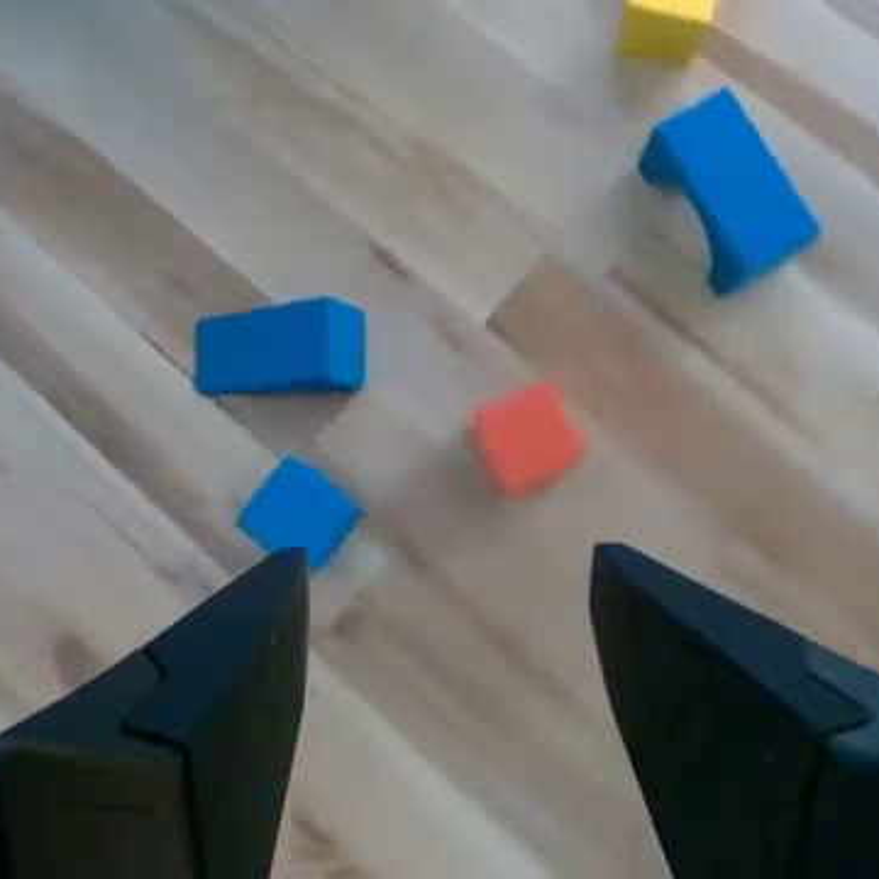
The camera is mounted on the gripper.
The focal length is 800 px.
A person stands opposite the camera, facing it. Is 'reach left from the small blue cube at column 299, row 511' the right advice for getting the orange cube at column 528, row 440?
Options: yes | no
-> yes
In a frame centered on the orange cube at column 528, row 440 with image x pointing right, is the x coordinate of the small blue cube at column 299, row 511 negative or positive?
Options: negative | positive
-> negative
